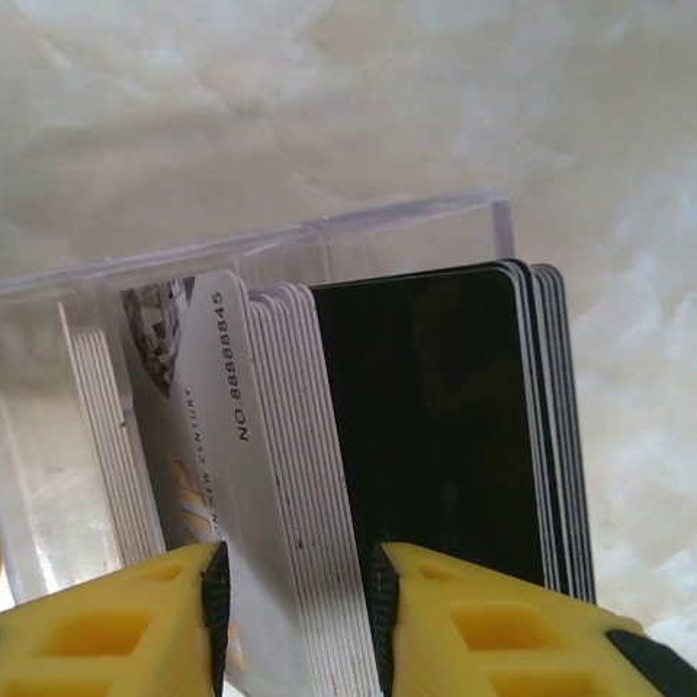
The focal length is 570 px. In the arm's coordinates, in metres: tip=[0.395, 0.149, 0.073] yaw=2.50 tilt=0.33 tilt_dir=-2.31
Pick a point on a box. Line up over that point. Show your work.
Box: pixel (53, 434)
Spot straight below the gripper: (303, 569)
Gap right in the picture: about -0.065 m
Gap up in the picture: about 0.008 m
Picture right, in the arm's axes = (cos(yaw), sin(yaw)) = (cos(2.50), sin(2.50)) = (-0.801, 0.598)
Picture up, in the arm's axes = (-sin(yaw), cos(yaw)) = (-0.598, -0.801)
Move = gap right * picture right + gap up * picture up = -0.065 * (-0.801, 0.598) + 0.008 * (-0.598, -0.801) = (0.047, -0.045) m
Goal = tip + move = (0.395, 0.149) + (0.047, -0.045) = (0.442, 0.104) m
Distance to move = sqrt(0.047^2 + (-0.045)^2) = 0.065 m
Lined up to begin with (within 0.02 m)? 0.065 >= 0.02, so no
